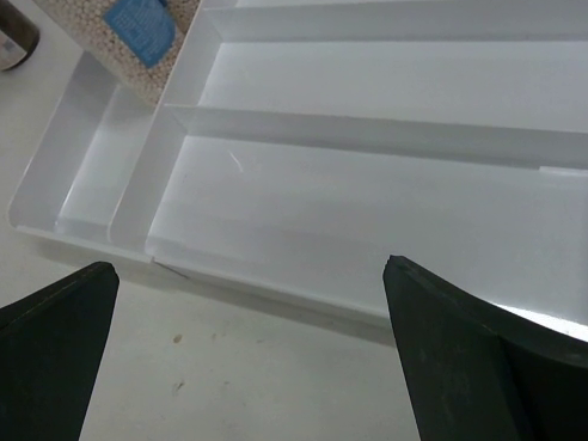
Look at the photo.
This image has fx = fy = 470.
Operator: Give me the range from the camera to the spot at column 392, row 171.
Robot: Around 10.7 inches.
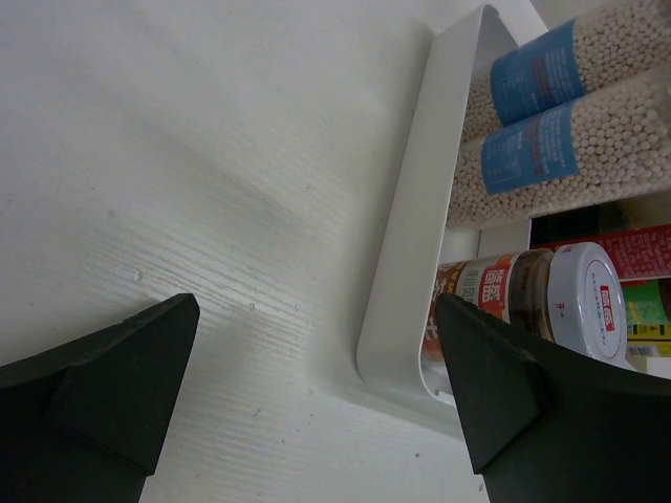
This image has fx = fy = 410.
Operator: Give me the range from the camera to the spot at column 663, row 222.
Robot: Around 9.6 inches.
